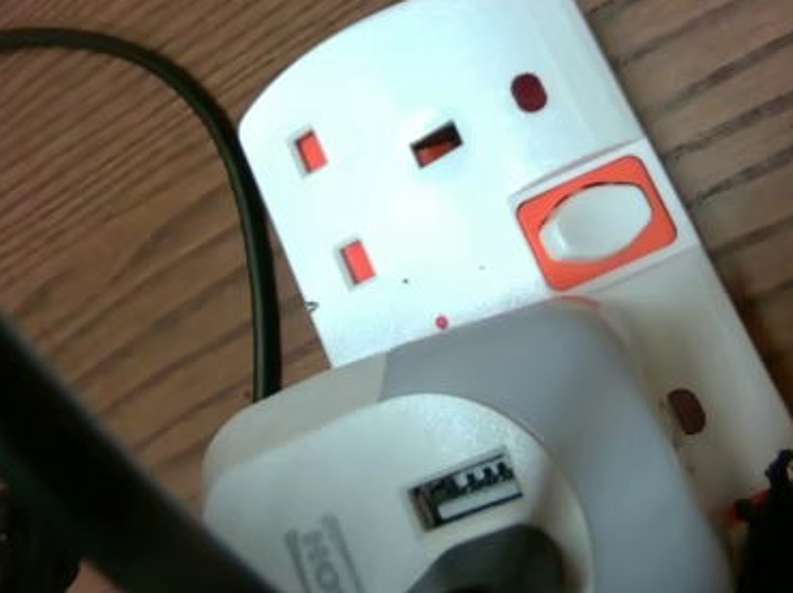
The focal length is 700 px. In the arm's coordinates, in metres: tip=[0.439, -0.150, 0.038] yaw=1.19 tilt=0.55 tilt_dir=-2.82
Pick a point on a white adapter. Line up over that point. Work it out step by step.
White adapter: at (468, 442)
Spot straight below the gripper: (416, 519)
Gap right in the picture: about 0.010 m
Gap up in the picture: about 0.015 m
Picture right, in the arm's axes = (cos(yaw), sin(yaw)) = (cos(1.19), sin(1.19)) = (0.372, 0.928)
Picture up, in the arm's axes = (-sin(yaw), cos(yaw)) = (-0.928, 0.372)
Move = gap right * picture right + gap up * picture up = 0.010 * (0.372, 0.928) + 0.015 * (-0.928, 0.372) = (-0.010, 0.015) m
Goal = tip + move = (0.439, -0.150) + (-0.010, 0.015) = (0.429, -0.135) m
Length of the move = sqrt((-0.010)^2 + 0.015^2) = 0.018 m
Lined up before the move (within 0.02 m)? 0.018 < 0.02, so yes
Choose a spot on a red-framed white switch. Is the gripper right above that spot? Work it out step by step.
Red-framed white switch: at (599, 232)
Spot straight below the gripper: (416, 519)
Gap right in the picture: about 0.020 m
Gap up in the picture: about 0.040 m
Picture right, in the arm's axes = (cos(yaw), sin(yaw)) = (cos(1.19), sin(1.19)) = (0.372, 0.928)
Picture up, in the arm's axes = (-sin(yaw), cos(yaw)) = (-0.928, 0.372)
Move = gap right * picture right + gap up * picture up = 0.020 * (0.372, 0.928) + 0.040 * (-0.928, 0.372) = (-0.030, 0.033) m
Goal = tip + move = (0.439, -0.150) + (-0.030, 0.033) = (0.409, -0.117) m
Length of the move = sqrt((-0.030)^2 + 0.033^2) = 0.045 m
Lined up (within 0.02 m)? 0.045 >= 0.02, so no
